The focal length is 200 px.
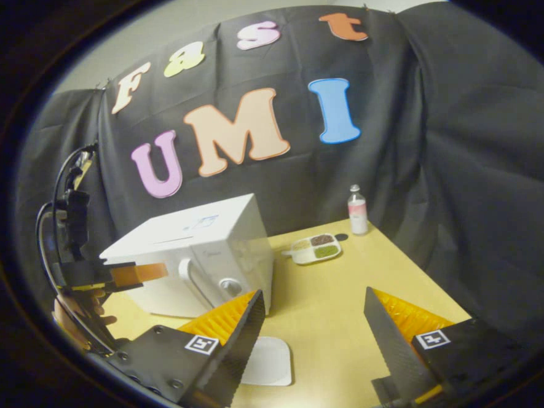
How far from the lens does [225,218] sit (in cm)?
40.6

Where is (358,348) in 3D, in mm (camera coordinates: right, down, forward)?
(137, 295, 232)

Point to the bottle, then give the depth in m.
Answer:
[356,210], 0.578 m

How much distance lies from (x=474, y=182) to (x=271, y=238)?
2.736 feet

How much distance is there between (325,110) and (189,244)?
25.27 inches

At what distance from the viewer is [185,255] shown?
336mm

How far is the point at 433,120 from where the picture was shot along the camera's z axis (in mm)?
518

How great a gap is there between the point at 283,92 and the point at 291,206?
49.5 centimetres

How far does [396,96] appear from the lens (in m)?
0.55

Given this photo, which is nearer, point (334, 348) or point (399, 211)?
point (334, 348)

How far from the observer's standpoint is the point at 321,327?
1.036 ft

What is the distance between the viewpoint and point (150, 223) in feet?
1.84

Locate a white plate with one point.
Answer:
(268, 361)

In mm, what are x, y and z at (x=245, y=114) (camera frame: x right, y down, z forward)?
(-111, -366, 646)

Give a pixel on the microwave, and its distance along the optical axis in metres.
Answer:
[193, 255], 0.332 metres

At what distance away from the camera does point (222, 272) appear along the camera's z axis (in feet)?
1.10

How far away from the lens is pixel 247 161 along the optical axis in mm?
706

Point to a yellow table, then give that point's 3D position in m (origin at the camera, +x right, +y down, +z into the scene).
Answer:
[341, 311], at (0.137, 0.261, 0.342)

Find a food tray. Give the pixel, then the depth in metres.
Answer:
(316, 248), 0.610 metres

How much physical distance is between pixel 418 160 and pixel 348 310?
2.382 ft

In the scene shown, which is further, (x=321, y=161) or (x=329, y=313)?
(x=321, y=161)
